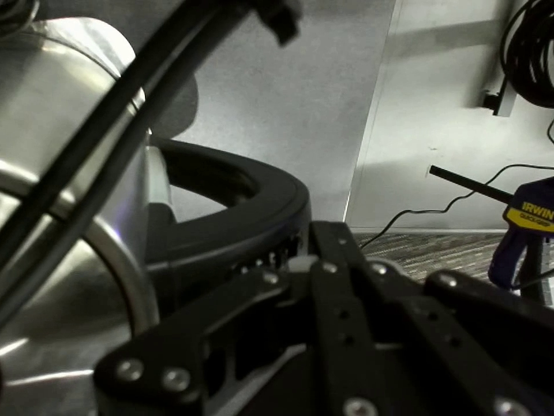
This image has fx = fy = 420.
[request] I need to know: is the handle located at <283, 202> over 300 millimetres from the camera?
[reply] no
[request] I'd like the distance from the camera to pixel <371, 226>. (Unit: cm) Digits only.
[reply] 164
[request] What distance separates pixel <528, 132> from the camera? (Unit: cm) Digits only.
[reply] 174
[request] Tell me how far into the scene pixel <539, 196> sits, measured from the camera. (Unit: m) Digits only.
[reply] 0.47
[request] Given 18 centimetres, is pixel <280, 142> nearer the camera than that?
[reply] no
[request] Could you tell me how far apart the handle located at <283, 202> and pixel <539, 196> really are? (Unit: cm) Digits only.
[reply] 39
